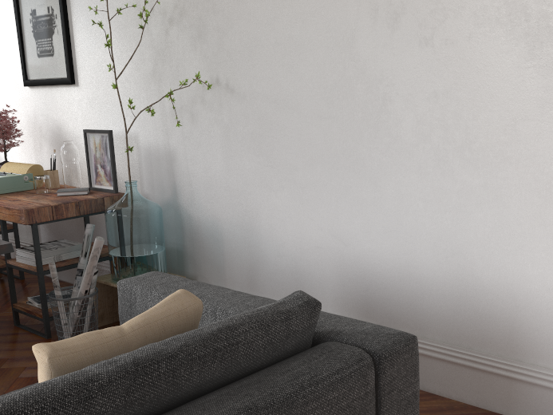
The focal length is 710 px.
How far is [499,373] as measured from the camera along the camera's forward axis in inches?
111

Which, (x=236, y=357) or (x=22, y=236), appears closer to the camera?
(x=236, y=357)

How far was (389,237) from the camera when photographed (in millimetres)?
3131

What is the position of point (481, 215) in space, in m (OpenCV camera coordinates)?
(0.82, 0.03, 2.80)

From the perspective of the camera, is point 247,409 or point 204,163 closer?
point 247,409

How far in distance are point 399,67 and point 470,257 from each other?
839 millimetres

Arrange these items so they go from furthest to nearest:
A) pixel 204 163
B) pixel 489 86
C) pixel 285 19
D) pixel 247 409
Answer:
pixel 204 163 > pixel 285 19 > pixel 489 86 > pixel 247 409

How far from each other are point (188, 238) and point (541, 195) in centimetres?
214

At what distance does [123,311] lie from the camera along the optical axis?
8.80 feet

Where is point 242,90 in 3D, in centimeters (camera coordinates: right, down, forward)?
(-17, -59, 364)

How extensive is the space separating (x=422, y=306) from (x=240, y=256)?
1.16 metres

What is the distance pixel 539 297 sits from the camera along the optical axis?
2.67 metres

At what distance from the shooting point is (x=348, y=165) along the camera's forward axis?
323cm

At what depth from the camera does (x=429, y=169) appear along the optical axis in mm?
2938

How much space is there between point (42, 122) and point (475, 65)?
336cm

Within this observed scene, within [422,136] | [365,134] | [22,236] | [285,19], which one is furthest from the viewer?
[22,236]

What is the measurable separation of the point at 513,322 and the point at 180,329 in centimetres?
153

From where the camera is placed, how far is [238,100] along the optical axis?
3.67m

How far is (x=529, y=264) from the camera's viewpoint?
2685 mm

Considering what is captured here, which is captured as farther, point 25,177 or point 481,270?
point 25,177

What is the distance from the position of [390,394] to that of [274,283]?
1.83 meters

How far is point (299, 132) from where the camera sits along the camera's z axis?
11.2 feet

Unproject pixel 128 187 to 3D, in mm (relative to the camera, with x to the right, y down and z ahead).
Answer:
(-815, -105, 3942)
